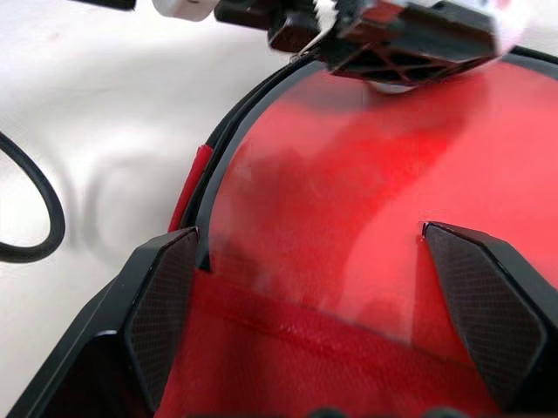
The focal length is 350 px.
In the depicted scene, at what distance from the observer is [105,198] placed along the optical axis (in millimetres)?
153

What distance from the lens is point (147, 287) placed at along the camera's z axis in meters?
0.07

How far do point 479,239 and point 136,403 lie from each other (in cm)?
8.0

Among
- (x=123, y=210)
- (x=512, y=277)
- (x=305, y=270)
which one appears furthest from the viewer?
(x=123, y=210)

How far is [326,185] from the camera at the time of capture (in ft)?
0.39

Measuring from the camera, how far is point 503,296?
67 millimetres

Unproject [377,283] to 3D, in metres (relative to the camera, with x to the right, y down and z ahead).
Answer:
(0.030, 0.021, 0.099)

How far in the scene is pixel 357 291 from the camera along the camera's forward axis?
98mm

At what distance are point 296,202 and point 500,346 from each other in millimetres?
69

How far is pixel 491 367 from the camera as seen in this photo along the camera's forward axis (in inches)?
2.71

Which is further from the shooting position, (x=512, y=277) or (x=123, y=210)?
(x=123, y=210)

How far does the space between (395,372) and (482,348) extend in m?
0.02

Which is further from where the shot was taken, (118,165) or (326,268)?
(118,165)

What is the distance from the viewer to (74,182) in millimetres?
160

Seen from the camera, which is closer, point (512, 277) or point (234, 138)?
point (512, 277)

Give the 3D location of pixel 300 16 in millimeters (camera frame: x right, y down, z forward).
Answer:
(7, -56, 98)

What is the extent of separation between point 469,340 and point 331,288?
0.04 metres

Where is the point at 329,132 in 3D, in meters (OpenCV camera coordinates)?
(0.021, -0.029, 0.132)

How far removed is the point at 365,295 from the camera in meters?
0.10

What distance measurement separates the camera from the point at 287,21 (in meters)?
0.10

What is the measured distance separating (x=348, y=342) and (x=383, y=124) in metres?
0.08

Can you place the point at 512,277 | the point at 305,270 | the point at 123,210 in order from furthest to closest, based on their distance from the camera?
the point at 123,210
the point at 305,270
the point at 512,277

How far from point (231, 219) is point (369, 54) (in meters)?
0.07
